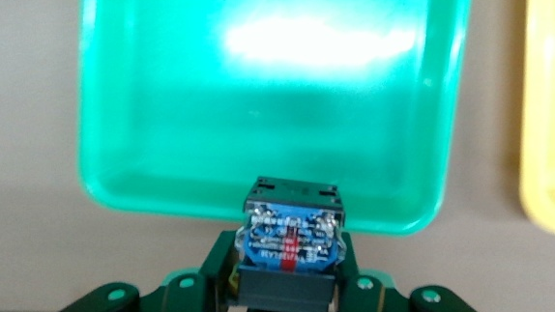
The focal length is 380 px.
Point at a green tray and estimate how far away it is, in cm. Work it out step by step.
Location: (274, 32)
Edges: (81, 52), (460, 59)
Size in the image = √((460 - 81)² + (59 - 52)²) = 379 px
Actual size ≈ 25.2 cm
Depth = focal length · actual size / size in the image = 380 · 25.2 / 379 = 25.3 cm
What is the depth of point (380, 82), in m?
0.272
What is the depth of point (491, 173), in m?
0.281
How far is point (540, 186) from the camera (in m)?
0.254
